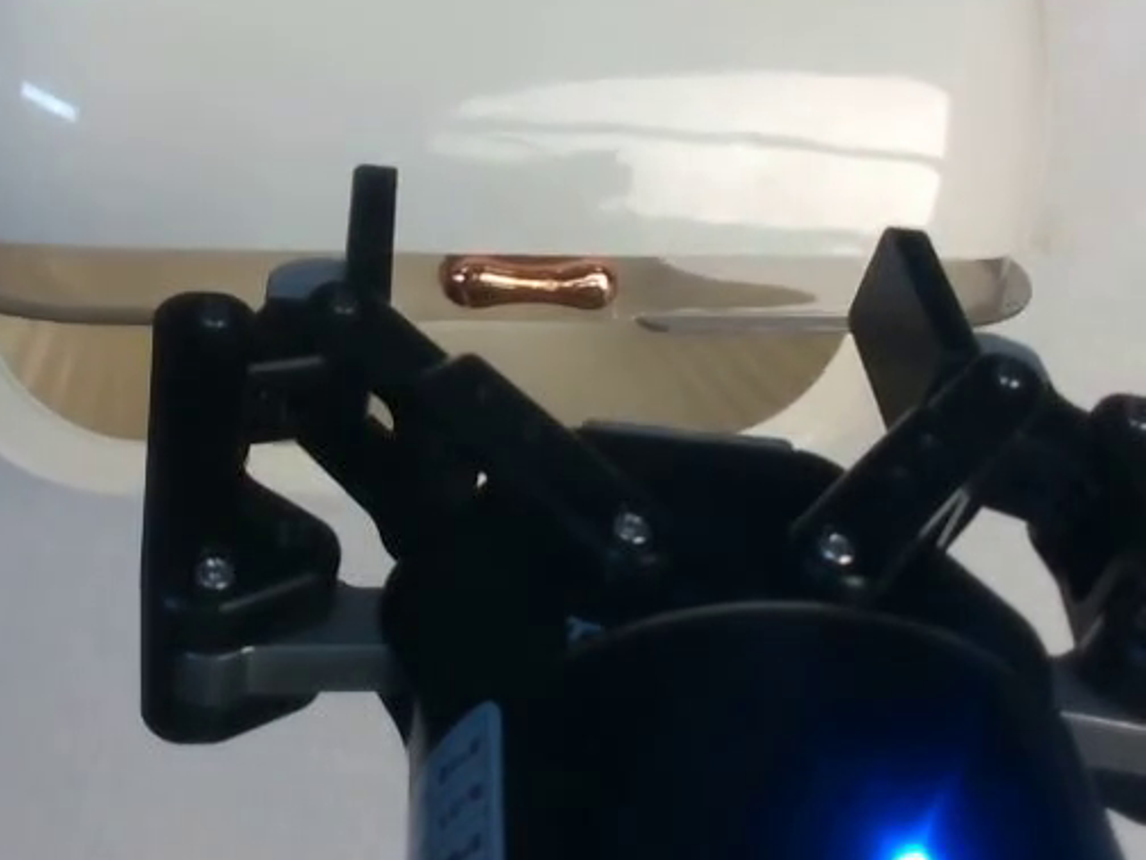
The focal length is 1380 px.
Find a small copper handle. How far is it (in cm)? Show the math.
Location: (476, 280)
Edges: (441, 281), (616, 284)
Span in the image = sqrt((616 - 441)^2 + (284 - 281)^2) = 175 px
Physical span ≈ 4.6 cm
Depth = focal length * physical span / span in the image = 1380 * 4.6 / 175 = 36.3 cm
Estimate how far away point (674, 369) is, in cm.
59.0
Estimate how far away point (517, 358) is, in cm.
62.2
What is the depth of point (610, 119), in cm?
34.5
